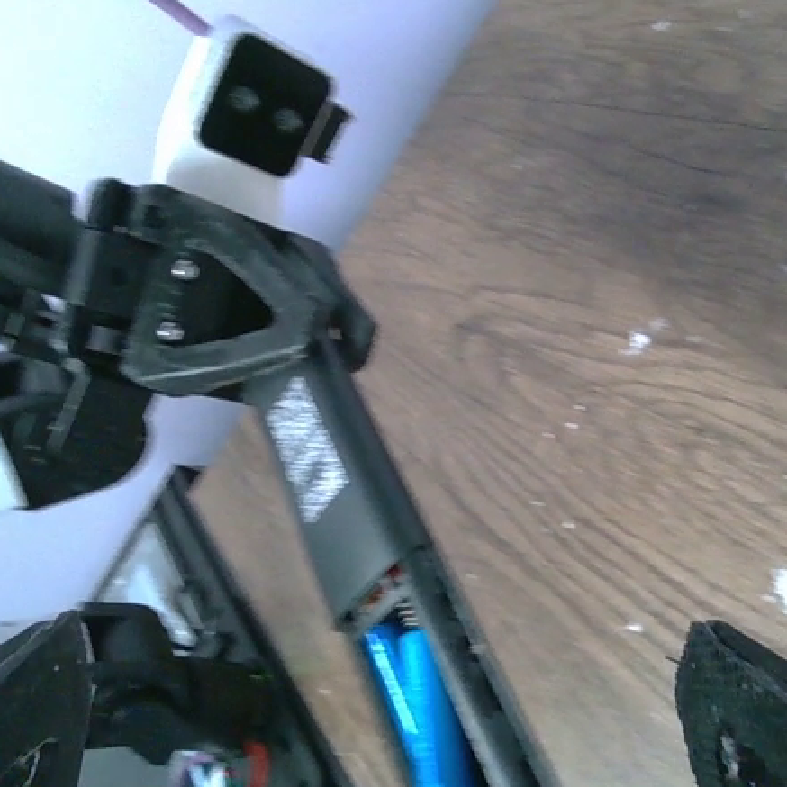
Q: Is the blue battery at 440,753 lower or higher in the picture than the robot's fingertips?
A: lower
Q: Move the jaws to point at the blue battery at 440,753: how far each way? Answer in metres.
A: right 0.007 m / down 0.050 m
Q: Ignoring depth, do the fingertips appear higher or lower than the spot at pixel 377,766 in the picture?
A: higher
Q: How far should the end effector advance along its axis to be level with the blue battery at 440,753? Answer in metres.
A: 0.026 m
